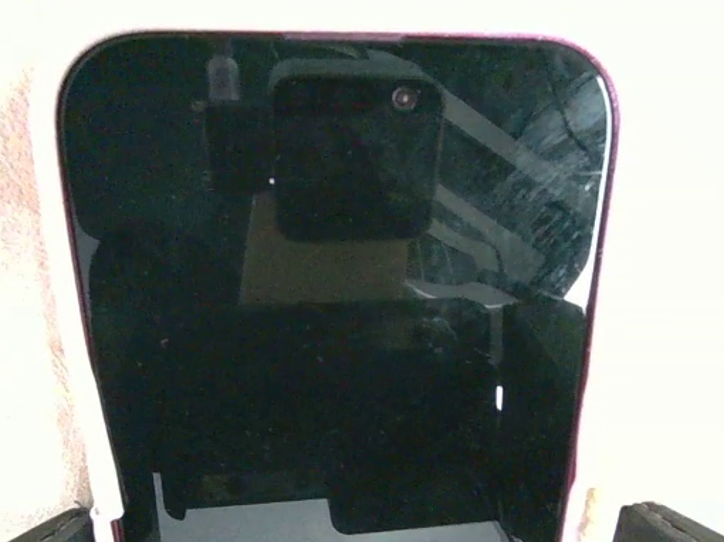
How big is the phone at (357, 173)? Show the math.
True size ≈ 2.4 cm
Opposite edges: (357, 60), (357, 239)
Apparent size = 239 - 60 = 179 px
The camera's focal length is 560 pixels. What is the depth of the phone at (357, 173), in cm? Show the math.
Distance = focal length × true size / apparent size = 560 × 2.4 / 179 = 7.5 cm
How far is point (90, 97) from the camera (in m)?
0.07
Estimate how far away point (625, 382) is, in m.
0.09
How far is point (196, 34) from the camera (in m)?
0.07
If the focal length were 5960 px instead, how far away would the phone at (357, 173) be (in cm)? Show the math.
Distance = focal length × true size / apparent size = 5960 × 2.4 / 179 = 79.9 cm
